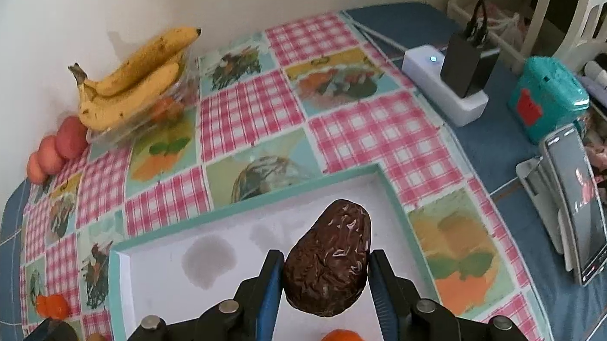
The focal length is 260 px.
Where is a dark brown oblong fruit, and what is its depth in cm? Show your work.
Position in the image: (325, 267)
Edges: (293, 247), (366, 267)
Span in the image = √((366 - 293)² + (267 - 247)²) = 76 px
Physical span ≈ 3.3 cm
Depth = focal length · physical span / span in the image = 260 · 3.3 / 76 = 11.3 cm
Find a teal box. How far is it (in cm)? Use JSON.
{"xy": [540, 98], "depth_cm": 20.6}
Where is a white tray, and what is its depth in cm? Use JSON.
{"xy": [216, 250], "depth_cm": 22.8}
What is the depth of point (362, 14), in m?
0.384
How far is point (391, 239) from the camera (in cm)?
21.7
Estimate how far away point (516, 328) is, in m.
0.058
